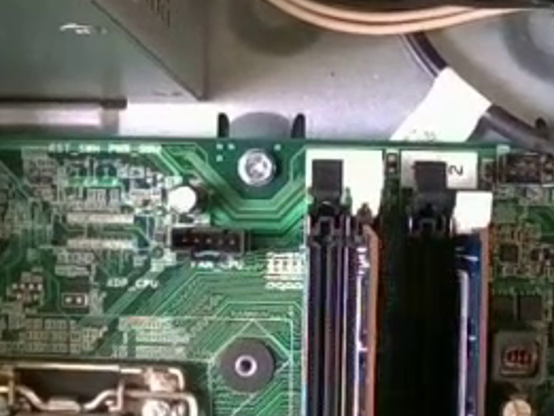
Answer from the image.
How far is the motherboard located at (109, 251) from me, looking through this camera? From the viewpoint of this photo, the motherboard located at (109, 251) is 18.6 centimeters away.
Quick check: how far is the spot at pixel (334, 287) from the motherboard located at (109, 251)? The spot at pixel (334, 287) and the motherboard located at (109, 251) sit about 5.3 centimeters from each other.
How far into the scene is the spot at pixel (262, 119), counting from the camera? The spot at pixel (262, 119) sits 19.3 centimeters from the camera.
